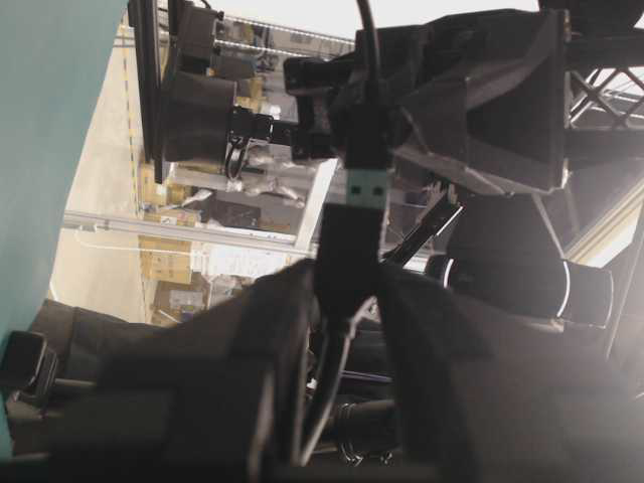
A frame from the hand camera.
<question>Tell me which of pixel (18, 320) and pixel (349, 19) sits nearer to the lens.</question>
<answer>It looks like pixel (18, 320) is nearer.</answer>
<question>Is pixel (18, 195) or is pixel (235, 69) the farther one from the camera?</question>
<answer>That would be pixel (235, 69).</answer>
<question>Distance from pixel (18, 320) to pixel (235, 69)?</question>
<answer>Straight line: 20.4 inches.</answer>
<question>What is the direct line distance between pixel (68, 85) and pixel (349, 19)?</question>
<answer>Somewhere around 44.9 inches.</answer>
